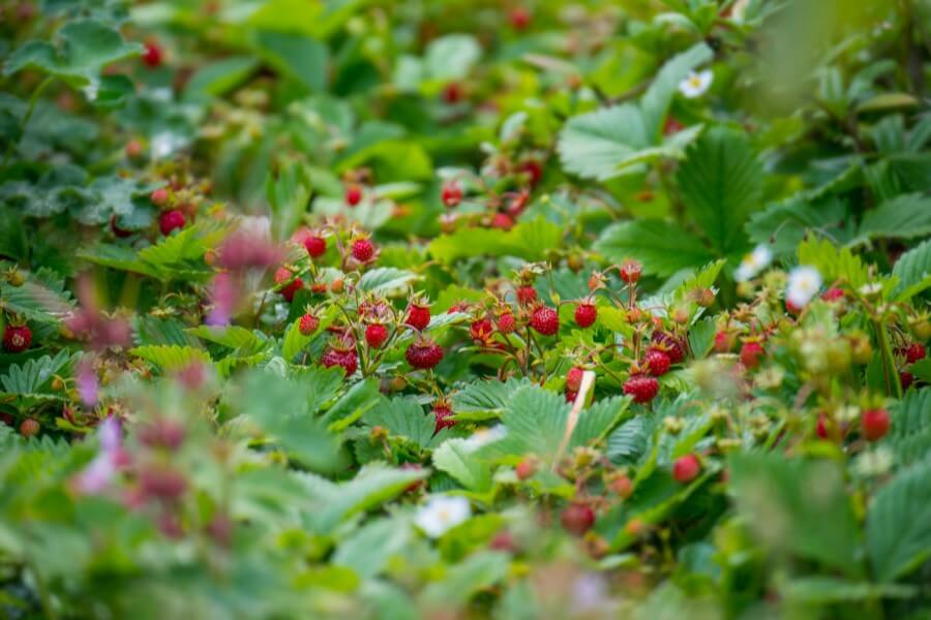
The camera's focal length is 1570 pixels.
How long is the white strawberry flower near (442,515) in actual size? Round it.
0.02 m
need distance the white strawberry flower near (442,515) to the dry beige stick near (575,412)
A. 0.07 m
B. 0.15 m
A.
